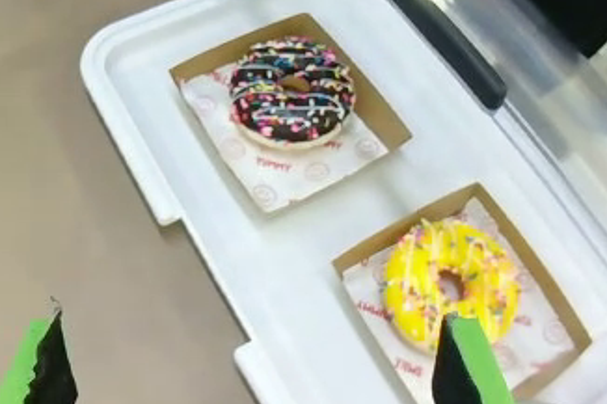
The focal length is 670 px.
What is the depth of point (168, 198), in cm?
45.6
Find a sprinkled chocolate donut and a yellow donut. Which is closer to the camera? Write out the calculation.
Sprinkled chocolate donut: pixel (289, 84), depth ≈ 49.3 cm
Yellow donut: pixel (447, 252), depth ≈ 42.8 cm
Compare the depths: 42.8 < 49.3
Closer to the camera: yellow donut
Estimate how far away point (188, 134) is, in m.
0.502
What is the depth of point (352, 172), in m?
0.490
